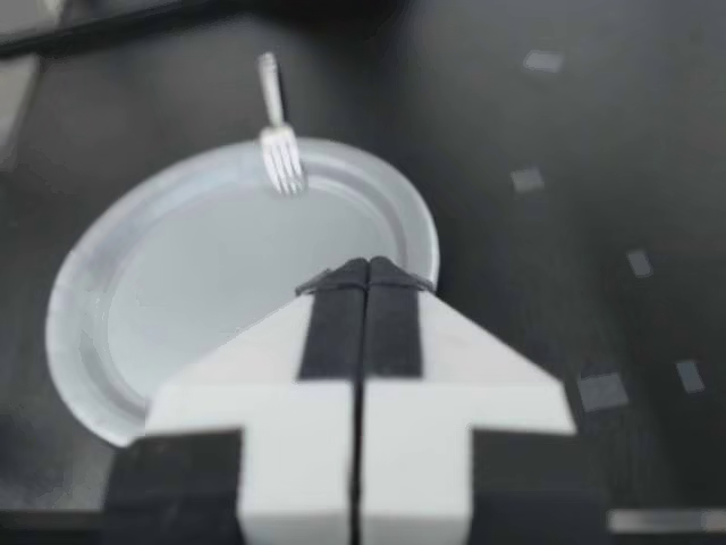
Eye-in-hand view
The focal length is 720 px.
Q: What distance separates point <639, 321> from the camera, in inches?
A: 15.5 inches
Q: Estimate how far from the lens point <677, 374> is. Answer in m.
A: 0.370 meters
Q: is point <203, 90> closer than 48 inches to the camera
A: Yes
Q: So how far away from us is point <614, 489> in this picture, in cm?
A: 33.8 centimeters
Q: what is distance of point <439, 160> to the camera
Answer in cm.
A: 51.8 centimeters
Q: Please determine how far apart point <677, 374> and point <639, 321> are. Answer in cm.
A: 3.7 centimeters
